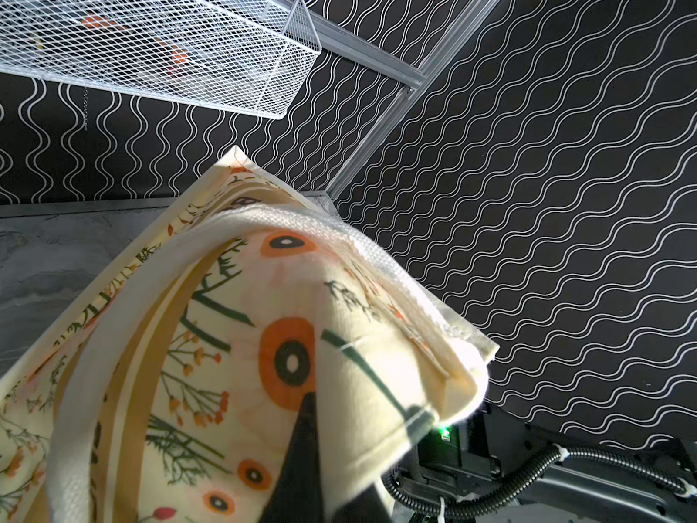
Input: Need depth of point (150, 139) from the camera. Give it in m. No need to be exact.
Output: 0.49 m.
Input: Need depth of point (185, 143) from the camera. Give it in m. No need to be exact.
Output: 0.53 m.
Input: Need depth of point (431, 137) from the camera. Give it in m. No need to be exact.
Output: 0.76 m.
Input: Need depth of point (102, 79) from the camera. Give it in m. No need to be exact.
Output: 0.26 m.
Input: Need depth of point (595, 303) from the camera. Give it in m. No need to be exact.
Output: 0.61 m.
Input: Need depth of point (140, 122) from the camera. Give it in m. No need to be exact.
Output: 0.45 m.
